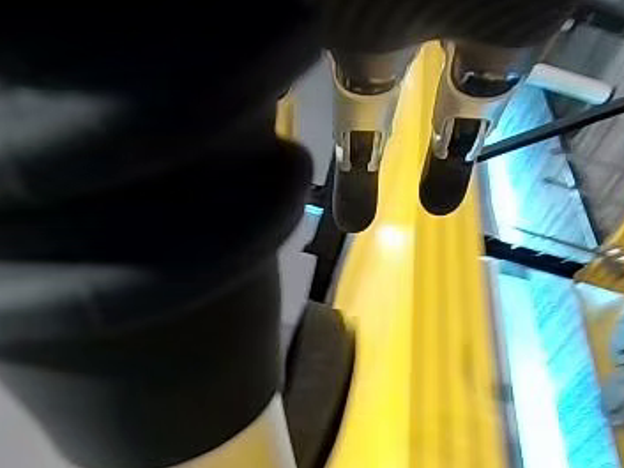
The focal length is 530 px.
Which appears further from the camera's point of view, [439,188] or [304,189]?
[439,188]

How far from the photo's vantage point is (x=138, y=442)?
0.243 feet

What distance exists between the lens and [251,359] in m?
0.077

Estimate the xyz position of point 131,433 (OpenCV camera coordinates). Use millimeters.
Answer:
(-26, 28, 73)

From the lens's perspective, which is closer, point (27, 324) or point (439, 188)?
point (27, 324)

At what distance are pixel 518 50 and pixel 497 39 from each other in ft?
0.038

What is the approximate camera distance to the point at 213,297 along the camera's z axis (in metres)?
0.066

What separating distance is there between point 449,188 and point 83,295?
0.121 m

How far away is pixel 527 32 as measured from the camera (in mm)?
91

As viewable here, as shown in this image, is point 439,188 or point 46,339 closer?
point 46,339

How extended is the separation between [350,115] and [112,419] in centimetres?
10.0

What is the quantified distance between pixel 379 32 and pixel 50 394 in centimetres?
7.1

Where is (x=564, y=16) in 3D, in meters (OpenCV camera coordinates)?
(0.041, -0.035, 0.093)

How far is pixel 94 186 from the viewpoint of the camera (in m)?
0.055

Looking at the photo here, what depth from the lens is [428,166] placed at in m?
0.161

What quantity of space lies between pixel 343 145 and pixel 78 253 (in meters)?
0.106

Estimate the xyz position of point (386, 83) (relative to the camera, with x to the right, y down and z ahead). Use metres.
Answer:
(0.017, -0.034, 0.130)

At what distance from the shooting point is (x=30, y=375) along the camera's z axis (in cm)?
6.8

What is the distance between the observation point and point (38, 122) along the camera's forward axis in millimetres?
53

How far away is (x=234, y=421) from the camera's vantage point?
0.264 feet

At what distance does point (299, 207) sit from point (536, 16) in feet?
0.164
